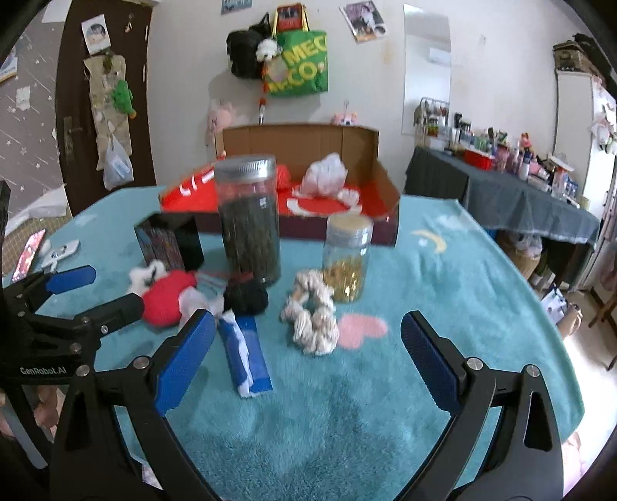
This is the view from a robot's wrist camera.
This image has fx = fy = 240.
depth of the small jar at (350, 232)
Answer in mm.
190 millimeters
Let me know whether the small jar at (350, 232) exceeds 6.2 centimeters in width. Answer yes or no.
No
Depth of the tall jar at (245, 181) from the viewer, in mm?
181 millimeters
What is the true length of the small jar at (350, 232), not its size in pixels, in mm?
84 millimeters
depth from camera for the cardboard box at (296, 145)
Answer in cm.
49.8 centimeters
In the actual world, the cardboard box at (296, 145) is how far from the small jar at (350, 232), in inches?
14.9 inches
